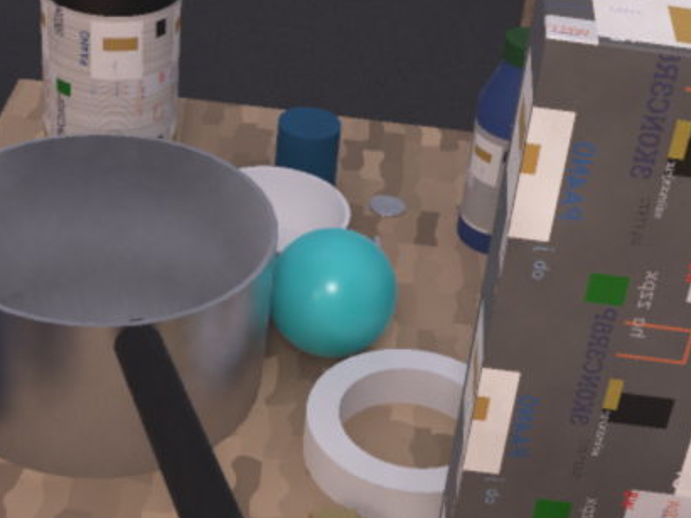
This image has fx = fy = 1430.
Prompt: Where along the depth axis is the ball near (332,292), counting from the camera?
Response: 745 millimetres.

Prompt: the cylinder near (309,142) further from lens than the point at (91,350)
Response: Yes.

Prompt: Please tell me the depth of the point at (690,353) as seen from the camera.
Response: 502 millimetres.

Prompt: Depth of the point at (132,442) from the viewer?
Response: 689 millimetres.

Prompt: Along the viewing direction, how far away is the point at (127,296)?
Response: 813 millimetres.

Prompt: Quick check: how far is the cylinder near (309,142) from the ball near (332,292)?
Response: 173 millimetres.

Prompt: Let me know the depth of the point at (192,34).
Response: 2827 millimetres.

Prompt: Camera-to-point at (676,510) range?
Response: 545 millimetres.

